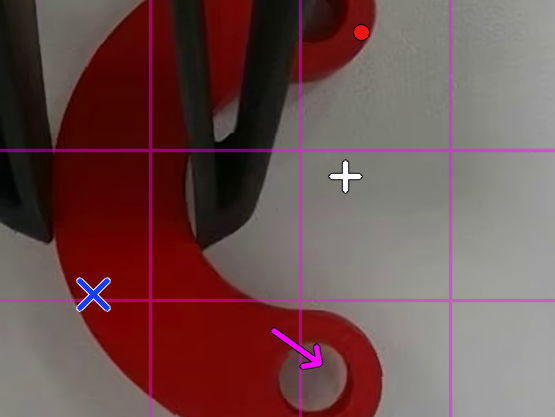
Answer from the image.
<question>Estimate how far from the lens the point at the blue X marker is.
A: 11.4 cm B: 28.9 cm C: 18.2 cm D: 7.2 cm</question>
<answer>A</answer>
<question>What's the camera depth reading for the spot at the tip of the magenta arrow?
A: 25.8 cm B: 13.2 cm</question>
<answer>B</answer>
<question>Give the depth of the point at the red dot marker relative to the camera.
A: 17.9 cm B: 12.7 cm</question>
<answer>B</answer>
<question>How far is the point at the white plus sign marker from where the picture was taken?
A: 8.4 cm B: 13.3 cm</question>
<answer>B</answer>
